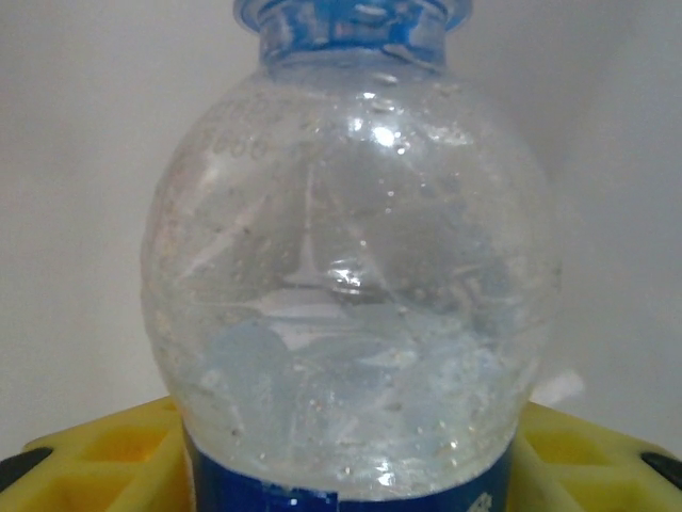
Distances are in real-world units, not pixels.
The segment joining point <71, 84> and point <586, 346> has a length of 14.4 cm.
The depth at point <106, 98> is 10.3 cm.
Measured from the camera, point <568, 72> is 9.0 cm away.
Ranking point <75, 390> and point <555, 58> by depth, the farther comes out as point <75, 390>.
Comparing point <574, 450> and point <586, 346>, the smaller distance from the camera belongs to point <574, 450>.
